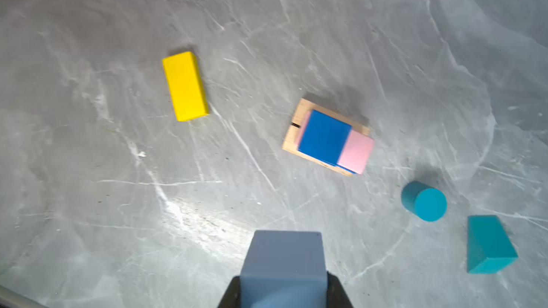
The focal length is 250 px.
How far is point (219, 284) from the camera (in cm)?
27.6
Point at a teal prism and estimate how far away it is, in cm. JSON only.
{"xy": [488, 245], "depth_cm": 24.3}
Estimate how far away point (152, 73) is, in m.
0.27
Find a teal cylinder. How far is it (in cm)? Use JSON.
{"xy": [423, 201], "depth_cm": 23.4}
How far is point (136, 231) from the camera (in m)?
0.28
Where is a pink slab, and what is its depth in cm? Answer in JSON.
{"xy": [357, 152], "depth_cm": 20.4}
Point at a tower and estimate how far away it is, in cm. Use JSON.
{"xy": [324, 136], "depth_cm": 17.6}
